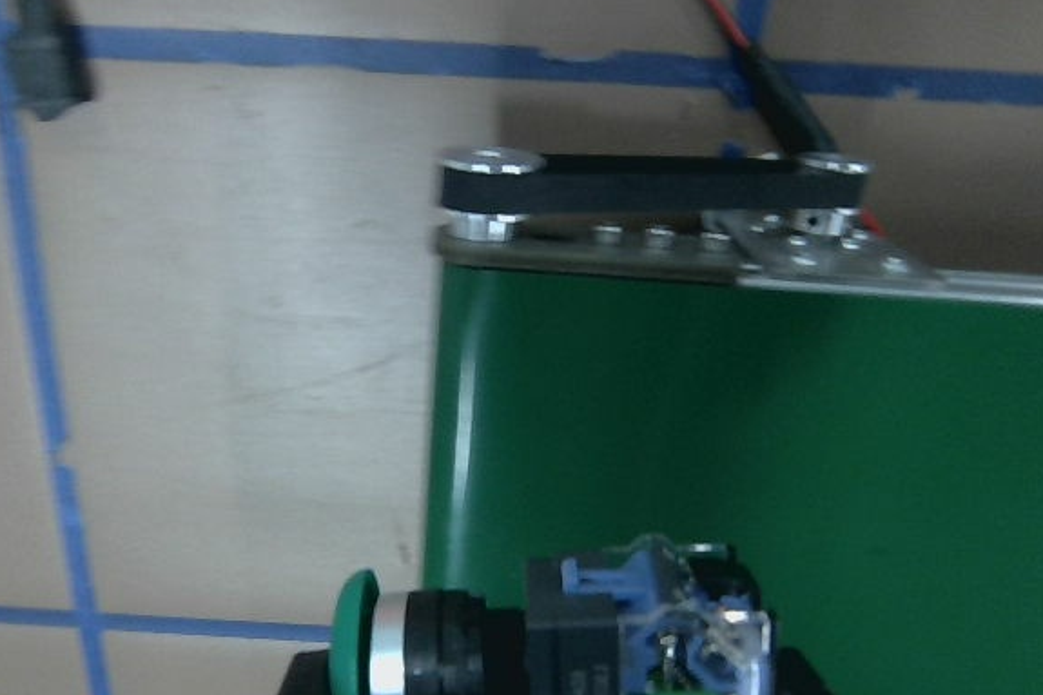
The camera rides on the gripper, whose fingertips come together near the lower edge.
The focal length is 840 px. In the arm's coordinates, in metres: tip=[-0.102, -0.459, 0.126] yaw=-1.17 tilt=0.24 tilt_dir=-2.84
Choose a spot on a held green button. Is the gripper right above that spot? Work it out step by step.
Held green button: pixel (563, 694)
Spot straight below the gripper: (541, 682)
Offset right in the image ≈ 0.002 m
Offset up in the image ≈ 0.019 m
Image right, in the arm's axes = (cos(yaw), sin(yaw)) = (cos(-1.17), sin(-1.17)) = (0.390, -0.921)
Image up, in the arm's axes = (-sin(yaw), cos(yaw)) = (0.921, 0.390)
Move = offset right · image right + offset up · image up = 0.002 · (0.390, -0.921) + 0.019 · (0.921, 0.390) = (0.018, 0.006) m
Target = tip + move = (-0.102, -0.459) + (0.018, 0.006) = (-0.084, -0.453) m
Distance to move = √(0.018² + 0.006²) = 0.019 m
Lined up (within 0.02 m)? 0.019 < 0.02, so yes
